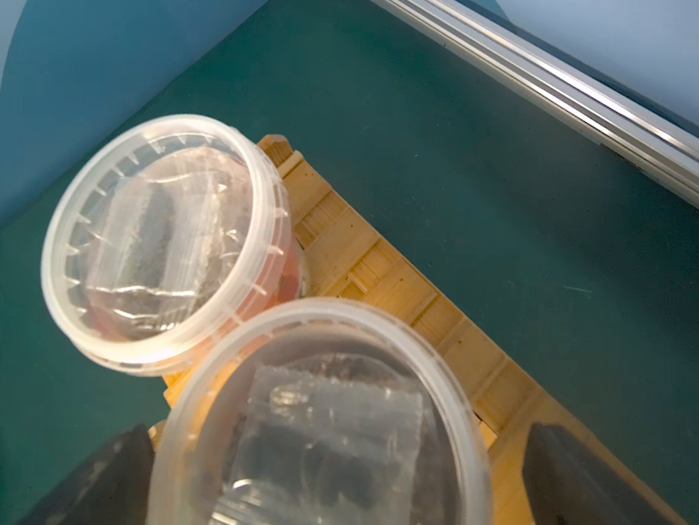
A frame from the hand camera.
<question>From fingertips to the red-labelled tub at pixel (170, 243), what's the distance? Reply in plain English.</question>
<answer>Distance is 6.5 centimetres.</answer>
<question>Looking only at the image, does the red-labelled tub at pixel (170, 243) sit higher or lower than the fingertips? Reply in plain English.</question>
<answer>The red-labelled tub at pixel (170, 243) is higher in the image.</answer>
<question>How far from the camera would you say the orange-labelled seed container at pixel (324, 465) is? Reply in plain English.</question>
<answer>Looks like 8.6 centimetres.</answer>
